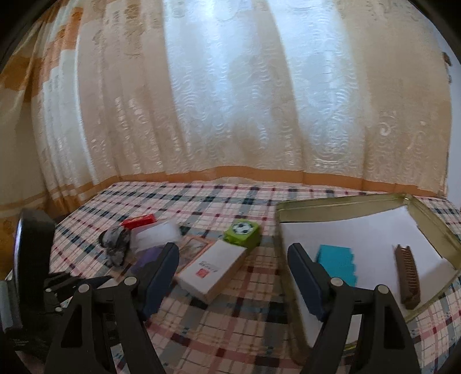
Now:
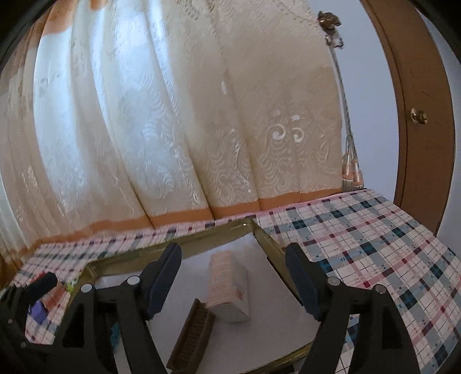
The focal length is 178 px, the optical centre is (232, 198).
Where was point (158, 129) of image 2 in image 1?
[350, 97]
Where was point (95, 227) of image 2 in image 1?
[221, 171]
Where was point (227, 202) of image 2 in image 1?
[376, 178]
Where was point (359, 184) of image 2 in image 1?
[444, 196]
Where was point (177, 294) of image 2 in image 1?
[374, 243]
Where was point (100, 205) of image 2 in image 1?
[246, 149]
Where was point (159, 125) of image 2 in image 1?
[352, 95]
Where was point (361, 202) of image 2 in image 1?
[448, 208]
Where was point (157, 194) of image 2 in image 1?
[325, 153]
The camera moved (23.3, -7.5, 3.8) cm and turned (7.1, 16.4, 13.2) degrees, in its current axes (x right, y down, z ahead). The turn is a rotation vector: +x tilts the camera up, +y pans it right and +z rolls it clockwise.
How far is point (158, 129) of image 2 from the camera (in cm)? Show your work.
Same point in image 1: (350, 97)
Lens distortion: too large to triangulate
Estimated depth ≈ 27.8 cm
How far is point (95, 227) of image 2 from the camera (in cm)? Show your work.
Same point in image 1: (221, 171)
Lens distortion: too large to triangulate
Estimated depth ≈ 39.2 cm
